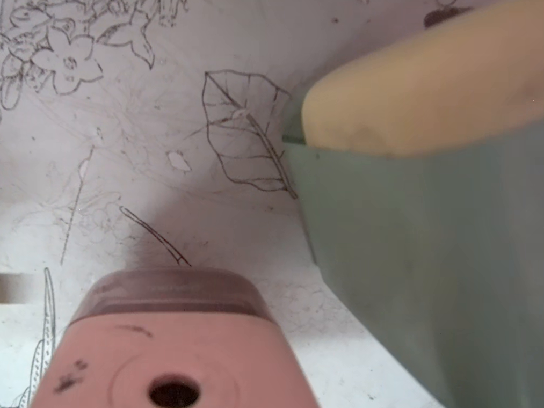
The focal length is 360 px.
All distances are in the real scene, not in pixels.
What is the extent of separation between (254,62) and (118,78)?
4.6 centimetres

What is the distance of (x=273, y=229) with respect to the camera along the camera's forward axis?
13.8cm

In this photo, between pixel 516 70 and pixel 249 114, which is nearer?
pixel 516 70

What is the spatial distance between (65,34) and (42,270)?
0.258 feet

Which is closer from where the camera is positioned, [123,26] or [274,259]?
[123,26]

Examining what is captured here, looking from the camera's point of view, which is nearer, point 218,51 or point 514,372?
point 514,372

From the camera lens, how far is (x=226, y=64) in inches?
4.96

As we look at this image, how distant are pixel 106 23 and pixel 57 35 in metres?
0.017

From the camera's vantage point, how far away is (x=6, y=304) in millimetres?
117

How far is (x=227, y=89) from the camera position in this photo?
0.417 ft

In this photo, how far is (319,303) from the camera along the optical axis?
147 mm

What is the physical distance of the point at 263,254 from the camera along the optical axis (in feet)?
0.456

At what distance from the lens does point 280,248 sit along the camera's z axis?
0.140 meters

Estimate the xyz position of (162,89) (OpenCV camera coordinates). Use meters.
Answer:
(-0.038, -0.037, 0.122)

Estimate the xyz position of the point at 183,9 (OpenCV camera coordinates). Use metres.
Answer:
(-0.030, -0.059, 0.120)

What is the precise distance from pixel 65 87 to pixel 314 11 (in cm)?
8.6

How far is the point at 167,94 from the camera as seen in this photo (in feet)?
0.401

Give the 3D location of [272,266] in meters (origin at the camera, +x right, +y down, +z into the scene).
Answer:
(-0.001, 0.022, 0.140)

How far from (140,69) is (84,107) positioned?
23 mm

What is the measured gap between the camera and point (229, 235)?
13.5 cm

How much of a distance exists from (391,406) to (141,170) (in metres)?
0.134
